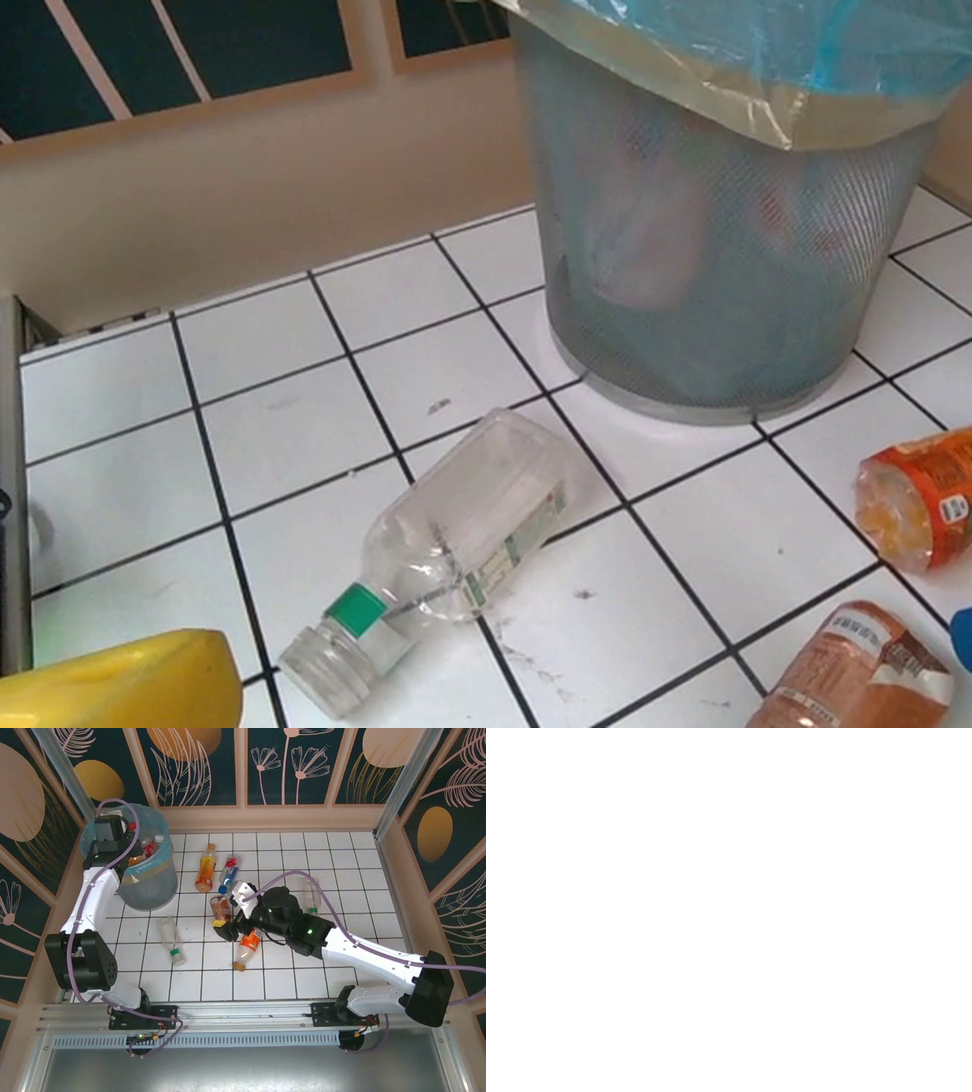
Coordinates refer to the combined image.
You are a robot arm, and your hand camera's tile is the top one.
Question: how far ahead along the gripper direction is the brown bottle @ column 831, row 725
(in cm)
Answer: 13.6 centimeters

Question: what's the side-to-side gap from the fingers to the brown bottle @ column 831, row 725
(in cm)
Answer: right 8.8 centimeters

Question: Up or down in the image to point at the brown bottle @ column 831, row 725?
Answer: down

